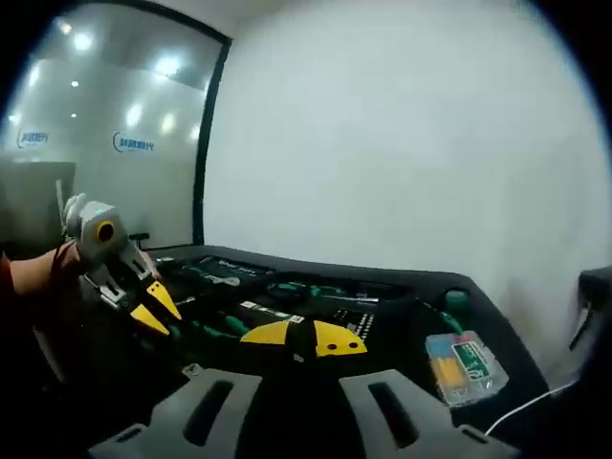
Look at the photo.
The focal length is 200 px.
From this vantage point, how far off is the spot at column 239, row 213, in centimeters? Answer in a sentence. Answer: Seen from the camera, the spot at column 239, row 213 lies at a depth of 90.6 centimeters.
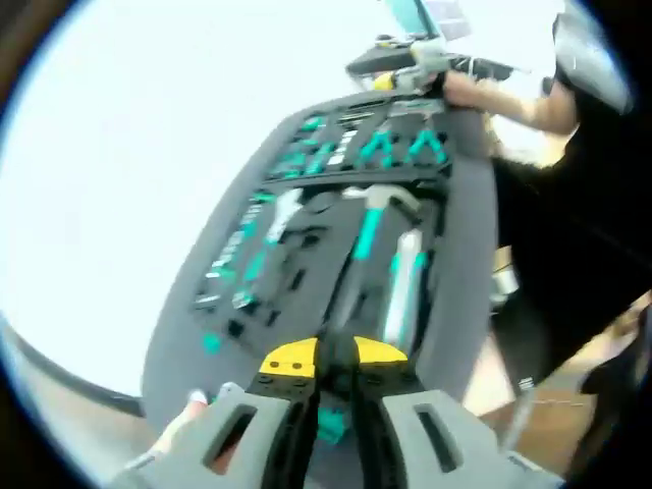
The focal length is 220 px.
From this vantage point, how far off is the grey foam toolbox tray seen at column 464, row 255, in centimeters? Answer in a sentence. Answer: Seen from the camera, the grey foam toolbox tray seen at column 464, row 255 lies at a depth of 18.7 centimeters.
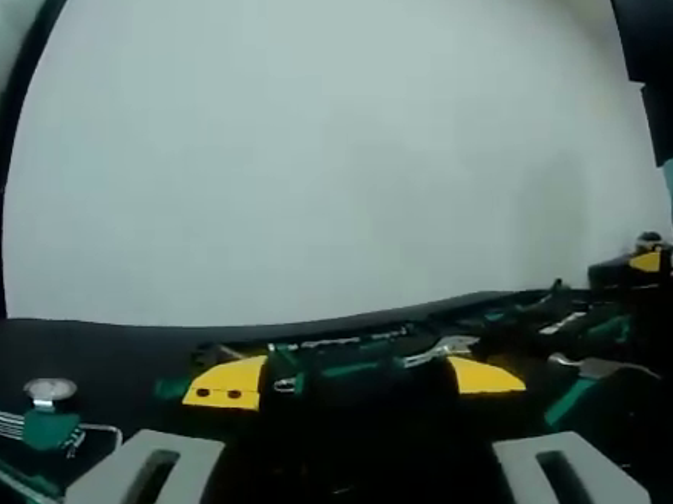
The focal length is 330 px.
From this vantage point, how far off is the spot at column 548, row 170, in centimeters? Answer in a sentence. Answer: Seen from the camera, the spot at column 548, row 170 lies at a depth of 97.7 centimeters.
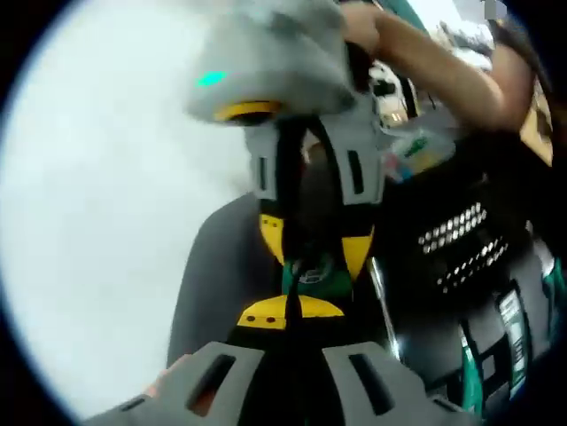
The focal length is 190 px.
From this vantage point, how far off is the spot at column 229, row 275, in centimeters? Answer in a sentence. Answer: Seen from the camera, the spot at column 229, row 275 lies at a depth of 23.6 centimeters.
